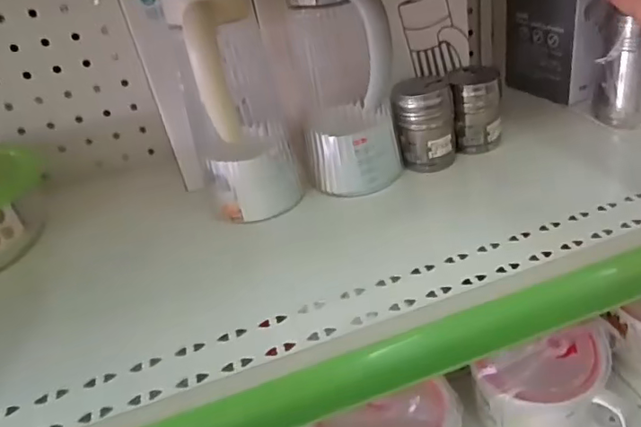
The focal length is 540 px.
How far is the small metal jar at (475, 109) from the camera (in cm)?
48.8
